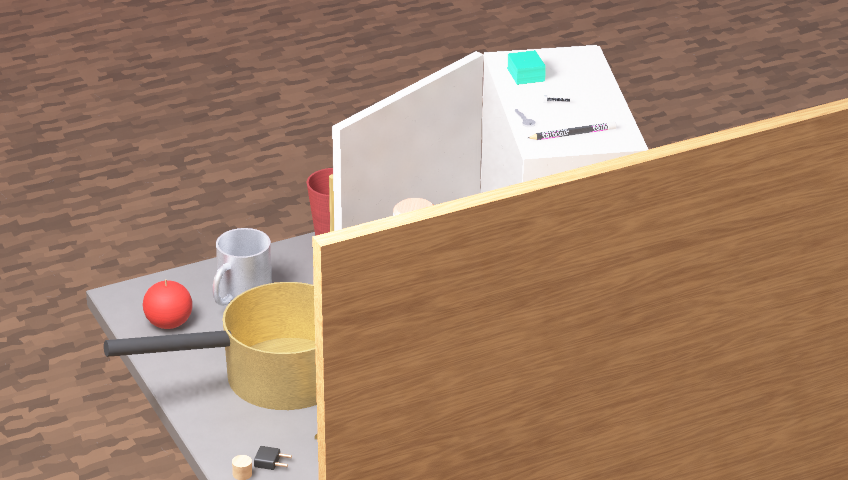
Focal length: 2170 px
[INFO] spatial distance the cylinder at 242,467 to the block at 526,67: 0.69 metres
[INFO] nearest to cam (the point at 619,195|the cylinder at 242,467): The point at 619,195
[INFO] depth of the pencil at 573,131: 2.91 metres
